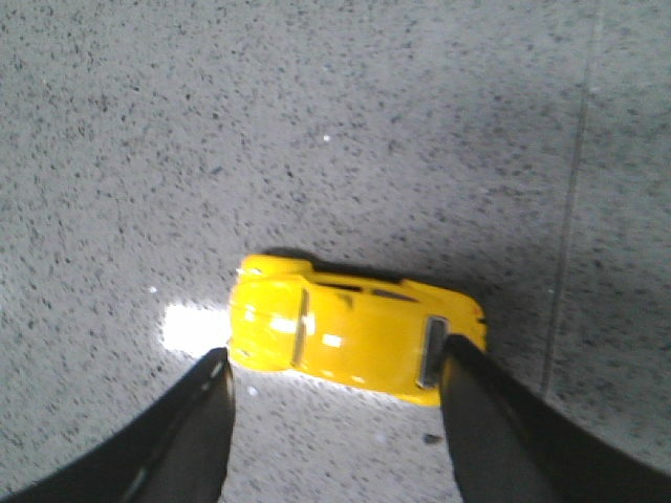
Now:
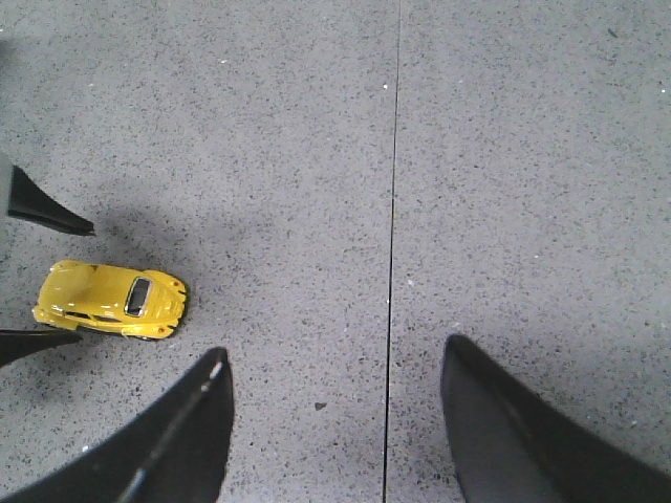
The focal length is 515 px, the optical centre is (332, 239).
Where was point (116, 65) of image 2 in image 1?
out of view
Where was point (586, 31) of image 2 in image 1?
out of view
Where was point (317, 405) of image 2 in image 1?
[423, 434]
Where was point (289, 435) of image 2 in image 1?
[380, 470]
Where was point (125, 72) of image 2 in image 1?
out of view
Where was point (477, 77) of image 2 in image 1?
out of view
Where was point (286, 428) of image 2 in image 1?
[376, 459]
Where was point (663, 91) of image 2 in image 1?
out of view
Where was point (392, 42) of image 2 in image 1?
out of view
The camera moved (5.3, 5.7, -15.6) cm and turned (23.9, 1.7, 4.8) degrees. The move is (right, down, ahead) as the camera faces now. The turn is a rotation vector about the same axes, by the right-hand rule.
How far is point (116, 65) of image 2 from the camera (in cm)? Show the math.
Same point in image 1: out of view, so can't triangulate
Depth ~ 48.4 cm
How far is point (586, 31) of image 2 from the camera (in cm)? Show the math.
Same point in image 1: out of view, so can't triangulate
Depth ~ 42.0 cm
